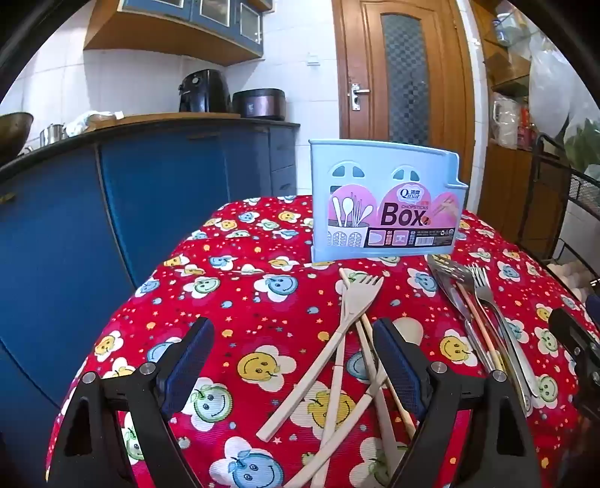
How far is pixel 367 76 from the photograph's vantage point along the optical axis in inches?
39.71

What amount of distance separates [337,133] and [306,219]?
114.6 centimetres

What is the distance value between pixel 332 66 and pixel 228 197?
3.560 feet

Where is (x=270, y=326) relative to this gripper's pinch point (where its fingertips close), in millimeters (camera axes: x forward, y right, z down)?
(47, -19, 20)

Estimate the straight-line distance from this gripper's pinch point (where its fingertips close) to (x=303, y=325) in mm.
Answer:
53

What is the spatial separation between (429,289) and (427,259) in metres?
0.052

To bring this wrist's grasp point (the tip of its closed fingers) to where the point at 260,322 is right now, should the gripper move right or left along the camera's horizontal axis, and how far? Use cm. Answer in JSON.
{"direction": "left", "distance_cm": 2.8}

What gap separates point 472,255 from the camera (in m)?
0.237

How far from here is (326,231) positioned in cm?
24.4

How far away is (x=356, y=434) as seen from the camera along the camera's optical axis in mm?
97

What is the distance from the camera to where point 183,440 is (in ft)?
0.298

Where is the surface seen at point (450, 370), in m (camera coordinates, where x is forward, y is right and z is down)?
(0.063, 0.057, 0.041)

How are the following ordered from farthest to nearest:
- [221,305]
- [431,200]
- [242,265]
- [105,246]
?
1. [105,246]
2. [242,265]
3. [431,200]
4. [221,305]

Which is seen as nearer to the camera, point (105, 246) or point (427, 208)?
point (427, 208)

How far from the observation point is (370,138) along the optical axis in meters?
1.206

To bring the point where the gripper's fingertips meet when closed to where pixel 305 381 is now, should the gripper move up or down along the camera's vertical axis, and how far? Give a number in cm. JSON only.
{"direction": "down", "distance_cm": 3.9}

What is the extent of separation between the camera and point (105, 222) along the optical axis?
0.376 metres

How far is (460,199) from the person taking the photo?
21.7 centimetres

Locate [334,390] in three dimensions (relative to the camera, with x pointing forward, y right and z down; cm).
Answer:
(12.1, 2.3, 8.0)

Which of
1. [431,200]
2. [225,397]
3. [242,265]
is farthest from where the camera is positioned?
[242,265]

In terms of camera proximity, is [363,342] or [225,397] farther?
[363,342]

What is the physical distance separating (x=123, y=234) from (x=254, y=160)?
0.677 m

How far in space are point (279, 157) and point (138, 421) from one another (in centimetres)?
130.1

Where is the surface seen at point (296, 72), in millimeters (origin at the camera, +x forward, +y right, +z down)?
(1134, 6, -1175)

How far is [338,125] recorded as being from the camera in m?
1.244

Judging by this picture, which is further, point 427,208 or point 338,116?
point 338,116

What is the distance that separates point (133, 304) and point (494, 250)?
49.0cm
